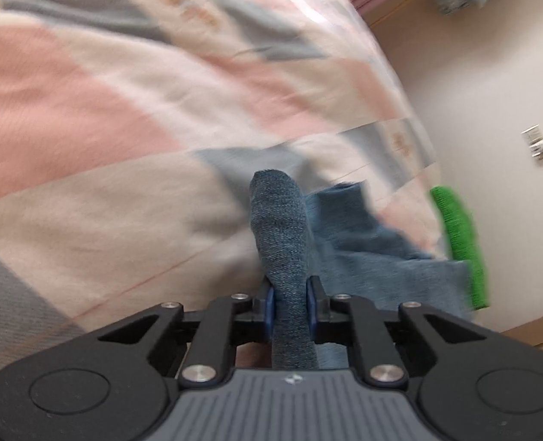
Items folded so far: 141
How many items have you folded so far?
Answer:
141 items.
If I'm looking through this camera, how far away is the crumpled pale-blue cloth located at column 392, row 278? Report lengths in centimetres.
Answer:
Roughly 29.8 cm.
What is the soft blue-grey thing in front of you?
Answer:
It's a piece of fabric, possibly a garment.
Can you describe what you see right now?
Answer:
My black gripper is pinching a fold of blue-grey fabric above a cover patterned in cream, peach and grey, with something green off to the right.
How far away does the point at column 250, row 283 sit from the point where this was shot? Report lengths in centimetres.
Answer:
Roughly 18.9 cm.
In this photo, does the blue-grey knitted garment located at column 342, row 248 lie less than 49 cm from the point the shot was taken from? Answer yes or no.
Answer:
Yes.
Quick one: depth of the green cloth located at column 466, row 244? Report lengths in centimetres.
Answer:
Roughly 60.2 cm.
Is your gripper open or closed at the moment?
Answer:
Closed, on some fabric.
